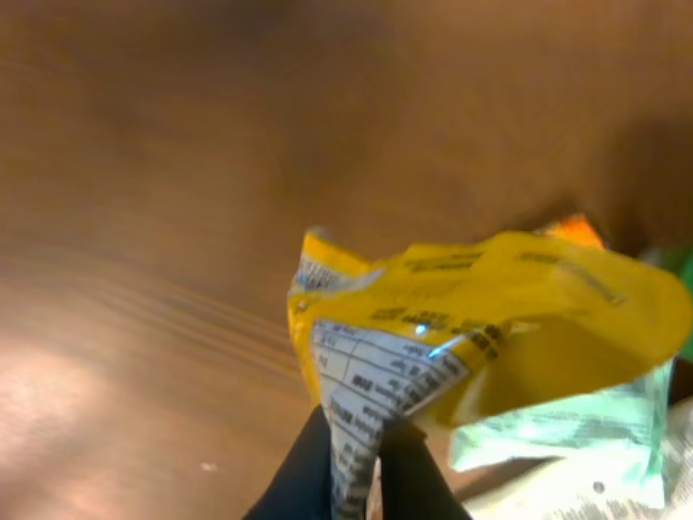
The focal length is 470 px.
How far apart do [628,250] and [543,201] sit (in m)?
0.059

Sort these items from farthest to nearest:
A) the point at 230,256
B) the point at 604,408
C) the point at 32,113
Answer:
the point at 32,113 > the point at 230,256 > the point at 604,408

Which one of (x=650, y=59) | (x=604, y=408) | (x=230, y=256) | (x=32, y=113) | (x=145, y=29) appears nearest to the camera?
(x=604, y=408)

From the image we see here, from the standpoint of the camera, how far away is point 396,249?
327 mm

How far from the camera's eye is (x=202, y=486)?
36.7 cm

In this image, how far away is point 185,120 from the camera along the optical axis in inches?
14.93

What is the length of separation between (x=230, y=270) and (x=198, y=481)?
16.8 centimetres

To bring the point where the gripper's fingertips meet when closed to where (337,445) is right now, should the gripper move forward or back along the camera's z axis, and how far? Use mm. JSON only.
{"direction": "back", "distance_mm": 18}

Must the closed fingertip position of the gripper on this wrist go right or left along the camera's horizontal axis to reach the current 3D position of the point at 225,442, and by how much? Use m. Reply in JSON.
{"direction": "left", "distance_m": 0.094}

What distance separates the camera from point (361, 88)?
0.338 m

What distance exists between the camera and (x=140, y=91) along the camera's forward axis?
393mm

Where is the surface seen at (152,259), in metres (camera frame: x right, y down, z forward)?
(-0.159, -0.001, 0.385)

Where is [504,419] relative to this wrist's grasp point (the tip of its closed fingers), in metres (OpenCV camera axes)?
(0.089, 0.056, 0.170)

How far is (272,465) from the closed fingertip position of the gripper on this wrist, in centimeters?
28.8

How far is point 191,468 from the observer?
370 mm

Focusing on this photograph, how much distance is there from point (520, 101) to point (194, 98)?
9.82 inches

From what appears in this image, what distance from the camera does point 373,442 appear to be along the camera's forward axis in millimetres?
76

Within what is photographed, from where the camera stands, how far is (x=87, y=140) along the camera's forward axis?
40.7cm

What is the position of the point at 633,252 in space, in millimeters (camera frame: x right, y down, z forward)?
(177, -5, 285)

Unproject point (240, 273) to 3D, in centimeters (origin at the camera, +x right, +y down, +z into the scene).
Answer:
(-8.1, 1.1, 36.2)

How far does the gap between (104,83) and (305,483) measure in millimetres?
436

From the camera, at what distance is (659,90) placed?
284mm

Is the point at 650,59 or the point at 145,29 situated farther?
the point at 145,29

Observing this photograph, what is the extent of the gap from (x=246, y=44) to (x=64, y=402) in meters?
0.340

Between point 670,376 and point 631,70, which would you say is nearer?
point 670,376

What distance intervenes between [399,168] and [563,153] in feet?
0.352
